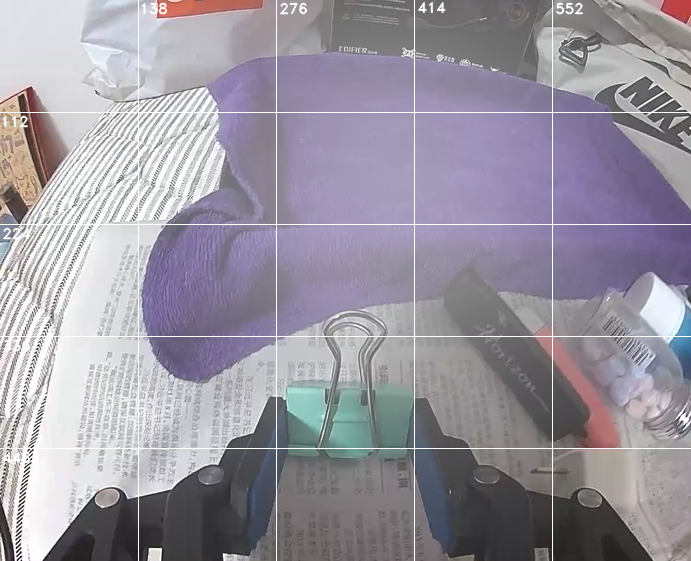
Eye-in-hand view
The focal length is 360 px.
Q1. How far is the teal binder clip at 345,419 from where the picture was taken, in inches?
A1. 4.2

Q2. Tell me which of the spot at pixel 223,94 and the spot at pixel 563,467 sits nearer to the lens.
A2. spot at pixel 563,467

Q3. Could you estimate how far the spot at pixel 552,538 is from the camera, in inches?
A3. 2.1

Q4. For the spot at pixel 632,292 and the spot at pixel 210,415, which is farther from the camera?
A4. spot at pixel 632,292

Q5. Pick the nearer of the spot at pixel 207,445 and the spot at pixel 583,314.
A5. spot at pixel 207,445

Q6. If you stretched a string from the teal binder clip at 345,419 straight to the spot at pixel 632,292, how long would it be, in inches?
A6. 6.5

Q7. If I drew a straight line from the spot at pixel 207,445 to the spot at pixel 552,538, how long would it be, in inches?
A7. 4.4

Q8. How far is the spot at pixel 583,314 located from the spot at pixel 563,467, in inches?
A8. 3.5

